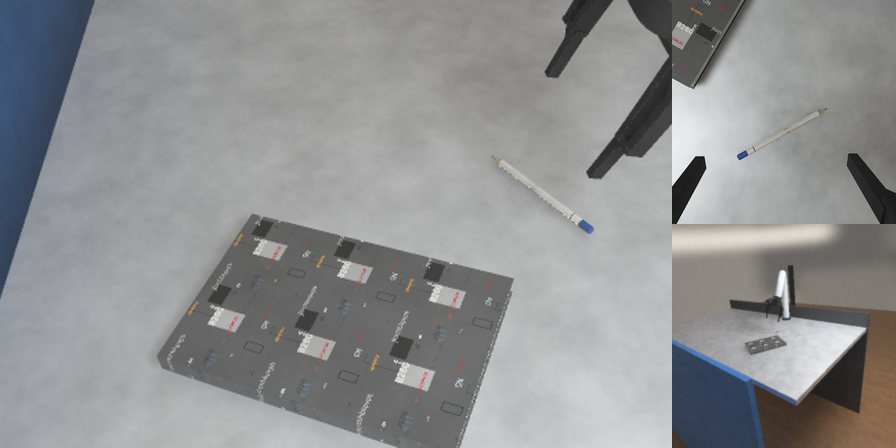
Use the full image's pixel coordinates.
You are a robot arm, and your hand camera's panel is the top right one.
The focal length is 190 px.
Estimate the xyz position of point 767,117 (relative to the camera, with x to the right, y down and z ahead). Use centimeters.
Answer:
(-2.2, 0.7, 25.1)

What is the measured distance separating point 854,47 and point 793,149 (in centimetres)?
16.7

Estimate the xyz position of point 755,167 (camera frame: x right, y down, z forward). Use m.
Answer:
(-0.037, 0.072, 0.249)

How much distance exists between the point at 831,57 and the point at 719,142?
188mm

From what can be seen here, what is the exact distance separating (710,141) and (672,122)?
0.050 m

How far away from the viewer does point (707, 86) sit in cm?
23.7

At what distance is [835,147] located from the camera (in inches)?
10.61

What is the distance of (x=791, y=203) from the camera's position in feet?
0.847

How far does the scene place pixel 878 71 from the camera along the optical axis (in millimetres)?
281

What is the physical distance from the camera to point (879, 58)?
281mm

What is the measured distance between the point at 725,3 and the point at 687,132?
16.0 cm

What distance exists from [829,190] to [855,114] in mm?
113

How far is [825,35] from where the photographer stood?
266 mm

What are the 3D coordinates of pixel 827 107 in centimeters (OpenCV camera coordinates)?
(6.0, -0.6, 26.7)

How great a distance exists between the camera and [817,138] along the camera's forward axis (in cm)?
26.4

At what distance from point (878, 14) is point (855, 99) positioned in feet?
0.418

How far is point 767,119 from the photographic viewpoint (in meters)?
0.252

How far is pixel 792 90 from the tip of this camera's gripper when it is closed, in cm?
12.9

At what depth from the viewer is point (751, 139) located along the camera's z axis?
248mm
